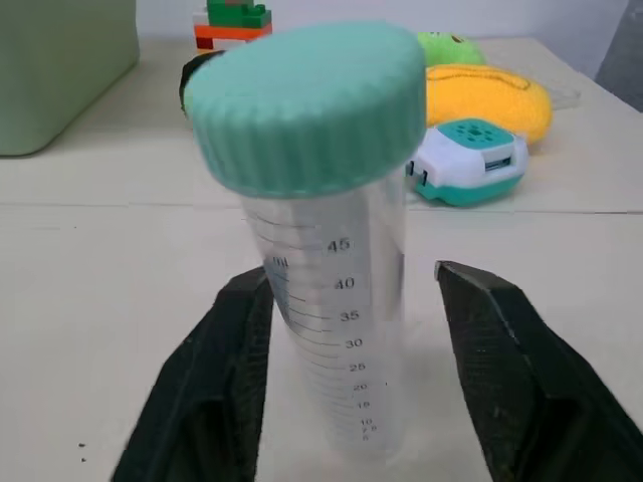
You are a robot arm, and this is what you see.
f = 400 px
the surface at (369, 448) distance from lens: 112 millimetres.
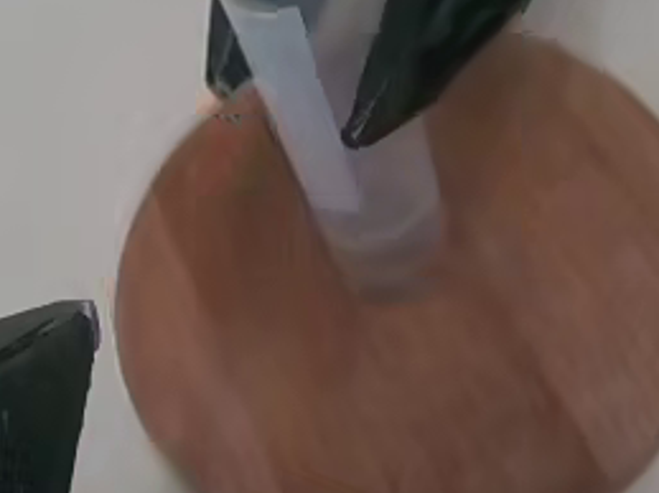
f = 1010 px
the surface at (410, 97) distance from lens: 166 millimetres.
